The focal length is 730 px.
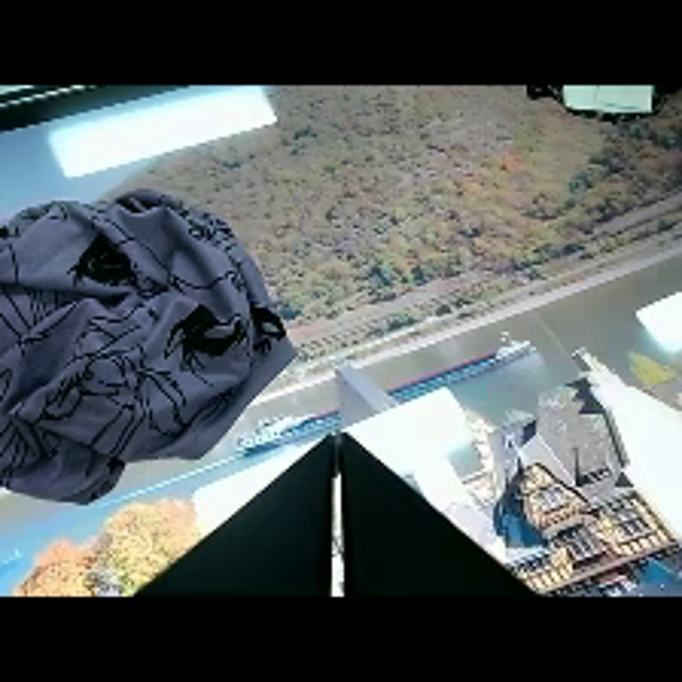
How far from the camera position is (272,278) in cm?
73.7

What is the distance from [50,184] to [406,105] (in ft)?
1.408

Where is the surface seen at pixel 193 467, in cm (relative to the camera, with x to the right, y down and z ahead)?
(-10.6, 9.8, 62.1)

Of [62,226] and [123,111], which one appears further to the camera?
[123,111]

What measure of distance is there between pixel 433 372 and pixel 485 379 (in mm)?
49

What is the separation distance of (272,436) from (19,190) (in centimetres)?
39.4

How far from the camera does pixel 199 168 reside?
81.2 cm

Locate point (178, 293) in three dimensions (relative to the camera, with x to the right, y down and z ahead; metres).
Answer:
(-0.117, -0.049, 0.611)

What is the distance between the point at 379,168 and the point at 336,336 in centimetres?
23.7

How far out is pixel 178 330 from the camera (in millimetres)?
591

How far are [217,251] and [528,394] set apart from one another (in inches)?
12.42

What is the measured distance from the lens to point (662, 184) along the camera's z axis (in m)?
0.852

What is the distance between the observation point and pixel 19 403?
56.8 centimetres

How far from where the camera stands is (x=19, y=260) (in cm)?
57.2

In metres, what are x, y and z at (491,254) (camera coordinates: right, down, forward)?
(0.184, -0.104, 0.776)

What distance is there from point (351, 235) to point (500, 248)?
16.0 cm

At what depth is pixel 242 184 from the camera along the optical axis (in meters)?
0.804

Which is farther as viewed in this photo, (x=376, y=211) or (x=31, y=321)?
(x=376, y=211)

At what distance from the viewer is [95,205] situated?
0.627 metres

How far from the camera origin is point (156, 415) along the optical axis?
1.880ft

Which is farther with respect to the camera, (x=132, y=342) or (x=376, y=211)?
(x=376, y=211)
